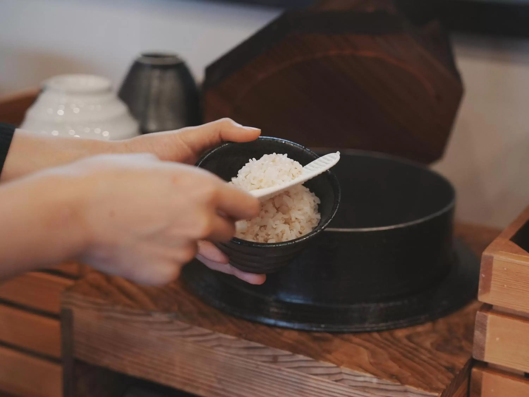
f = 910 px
Euclidean the white rice paddle near (301, 179)–the white ceramic bowl near (80, 110)	15 inches.
width of the black ceramic bowl near (317, 185) in scene	4 inches.
measured distance the black ceramic bowl near (317, 185) to the dark grey cup near (161, 93)	15 inches.
distant one of the white rice paddle, the dark grey cup	The dark grey cup.
